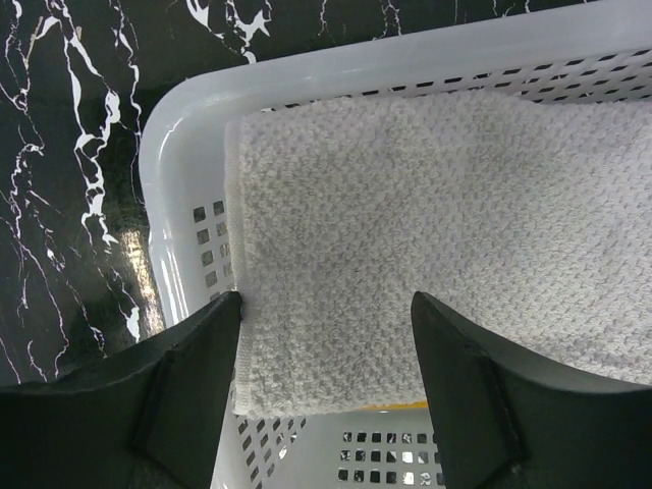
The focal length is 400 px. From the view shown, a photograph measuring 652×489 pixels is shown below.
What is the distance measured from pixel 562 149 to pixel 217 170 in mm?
142

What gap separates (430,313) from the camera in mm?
122

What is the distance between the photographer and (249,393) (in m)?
0.16

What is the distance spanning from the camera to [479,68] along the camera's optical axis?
0.464 feet

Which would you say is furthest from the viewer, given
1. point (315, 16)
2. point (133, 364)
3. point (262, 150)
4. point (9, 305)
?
point (9, 305)

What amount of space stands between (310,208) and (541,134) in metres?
0.09

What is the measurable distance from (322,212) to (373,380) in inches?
2.72

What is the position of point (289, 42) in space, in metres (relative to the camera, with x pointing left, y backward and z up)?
(0.024, -0.238, 0.124)

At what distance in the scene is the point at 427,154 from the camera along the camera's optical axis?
0.15 m

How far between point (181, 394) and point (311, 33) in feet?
0.71

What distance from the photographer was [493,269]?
161mm

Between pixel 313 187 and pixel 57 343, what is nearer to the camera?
pixel 313 187

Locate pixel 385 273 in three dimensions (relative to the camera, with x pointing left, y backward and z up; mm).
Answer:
(-22, -157, -10)

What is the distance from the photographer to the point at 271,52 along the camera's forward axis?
0.24m

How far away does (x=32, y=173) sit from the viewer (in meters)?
0.29

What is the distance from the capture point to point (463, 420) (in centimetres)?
9.3

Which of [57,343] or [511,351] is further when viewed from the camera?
[57,343]
